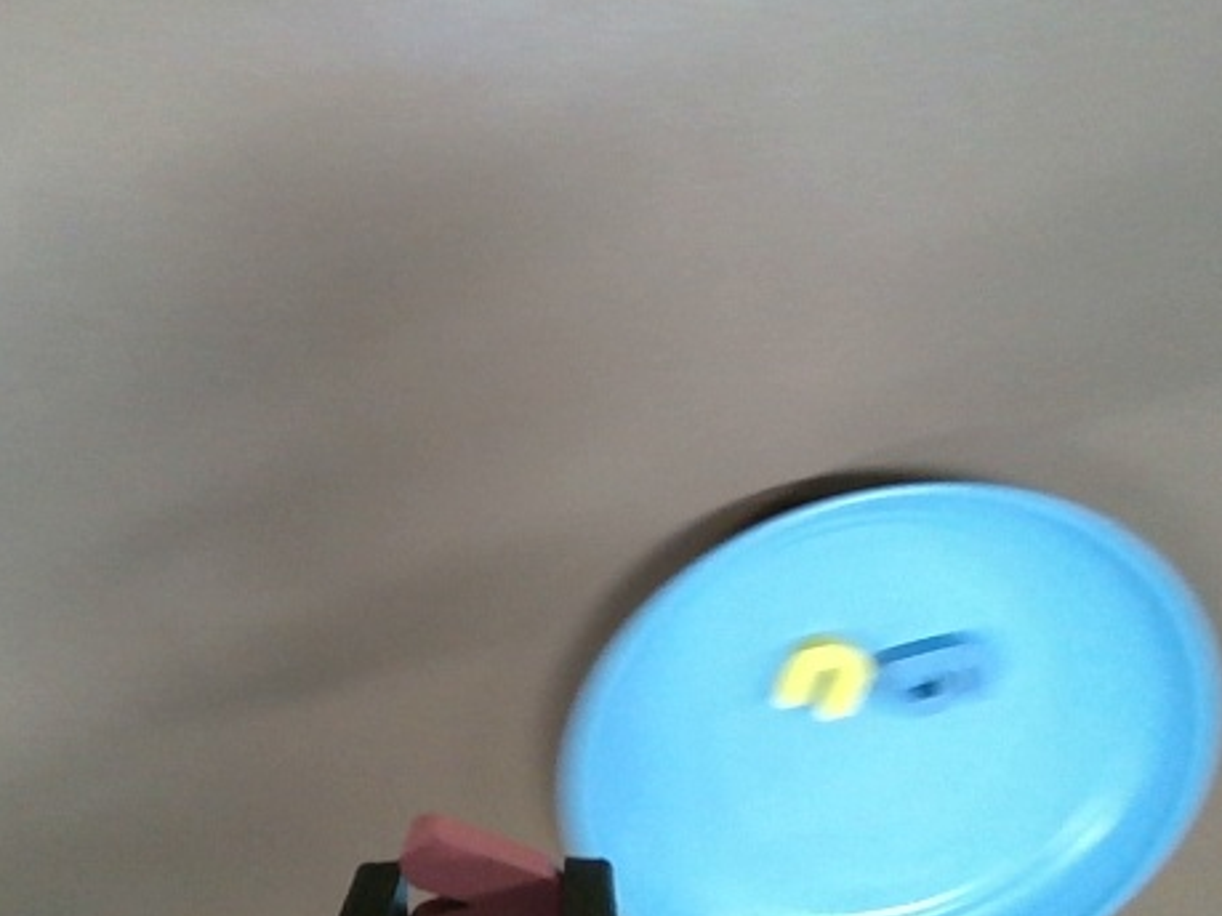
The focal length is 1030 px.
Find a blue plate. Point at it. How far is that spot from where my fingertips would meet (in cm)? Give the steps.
Where the fingertips would meet: pixel (484, 912), depth ≈ 16.4 cm
Blue plate: pixel (898, 738), depth ≈ 33.3 cm
Forward = object depth - fingertip depth = 33.3 - 16.4 = 16.9 cm
Right of the fingertips ≈ 12.3 cm
Down from the fingertips ≈ 0.6 cm
Straight-line distance = sqrt(forward^2 + right^2 + down^2) = sqrt(16.9^2 + 12.3^2 + 0.6^2) = 20.9 cm
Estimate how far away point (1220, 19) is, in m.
0.247
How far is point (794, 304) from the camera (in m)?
0.277
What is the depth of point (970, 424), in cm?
29.1
